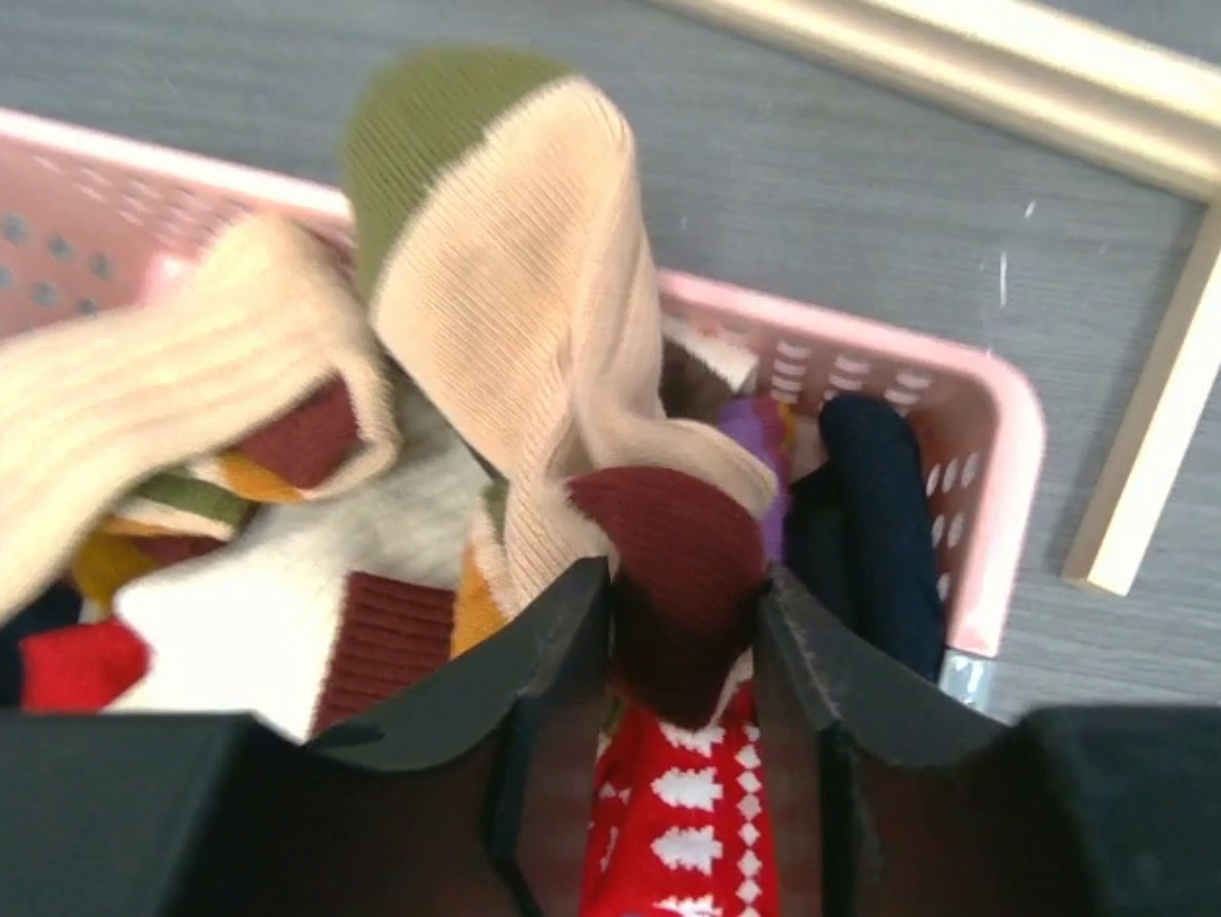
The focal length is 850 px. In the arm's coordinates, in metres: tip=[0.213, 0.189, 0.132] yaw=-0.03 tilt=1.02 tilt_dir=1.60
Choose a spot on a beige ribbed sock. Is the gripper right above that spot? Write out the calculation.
Beige ribbed sock: at (515, 311)
Spot straight below the gripper: (674, 580)
Error right in the picture ≈ -0.028 m
Error up in the picture ≈ 0.049 m
Picture right, in the arm's axes = (cos(yaw), sin(yaw)) = (cos(-0.03), sin(-0.03)) = (1.000, -0.030)
Picture up, in the arm's axes = (-sin(yaw), cos(yaw)) = (0.030, 1.000)
Move = error right * picture right + error up * picture up = -0.028 * (1.000, -0.030) + 0.049 * (0.030, 1.000) = (-0.027, 0.050) m
Target = tip + move = (0.213, 0.189) + (-0.027, 0.050) = (0.186, 0.239) m
Length of the move = sqrt((-0.027)^2 + 0.050^2) = 0.057 m
Lined up (within 0.02 m)? 0.057 >= 0.02, so no
